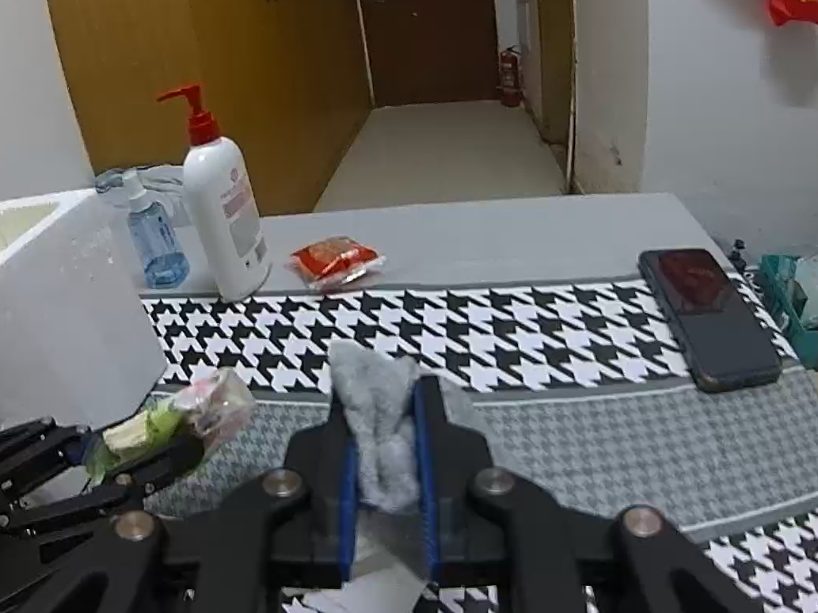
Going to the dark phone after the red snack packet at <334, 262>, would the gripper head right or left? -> right
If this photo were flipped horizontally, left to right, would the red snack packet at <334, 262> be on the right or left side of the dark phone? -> right
